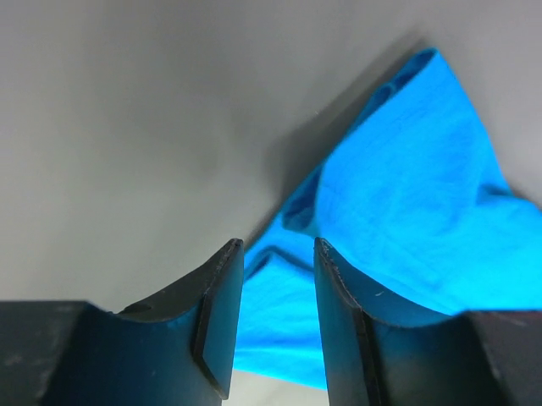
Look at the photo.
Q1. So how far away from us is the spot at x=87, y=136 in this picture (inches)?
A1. 5.7 in

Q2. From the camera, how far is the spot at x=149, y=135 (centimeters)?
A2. 15.0 cm

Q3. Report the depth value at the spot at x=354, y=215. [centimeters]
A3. 19.0 cm

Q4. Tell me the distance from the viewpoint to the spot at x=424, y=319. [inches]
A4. 2.7 in

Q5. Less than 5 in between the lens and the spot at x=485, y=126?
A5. nope

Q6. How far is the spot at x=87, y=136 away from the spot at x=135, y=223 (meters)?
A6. 0.051 m

